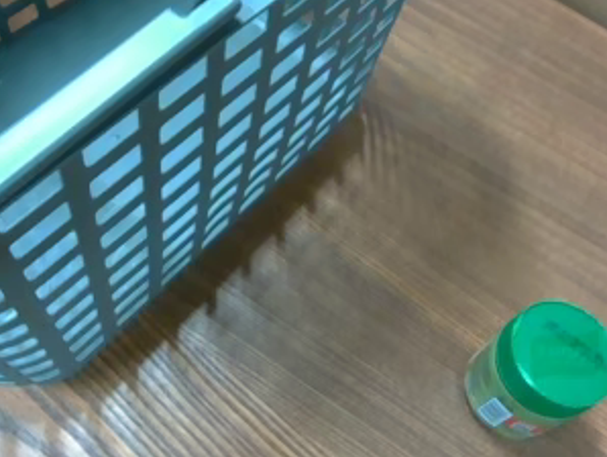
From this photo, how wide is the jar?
6cm
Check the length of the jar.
I make the jar about 10cm.
